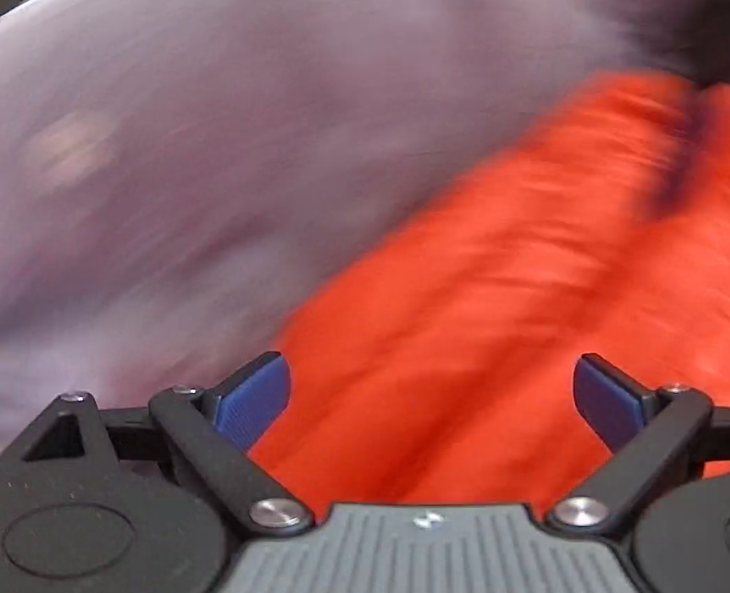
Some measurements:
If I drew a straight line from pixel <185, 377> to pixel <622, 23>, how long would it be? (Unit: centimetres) 42.3 cm
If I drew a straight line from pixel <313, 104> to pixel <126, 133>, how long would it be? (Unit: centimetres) 11.2 cm
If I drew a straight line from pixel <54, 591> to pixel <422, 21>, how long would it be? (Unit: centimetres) 33.6 cm
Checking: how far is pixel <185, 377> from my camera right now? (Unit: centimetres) 30.1 cm
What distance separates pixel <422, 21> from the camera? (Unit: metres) 0.297 m
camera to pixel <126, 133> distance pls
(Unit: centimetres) 25.5 cm
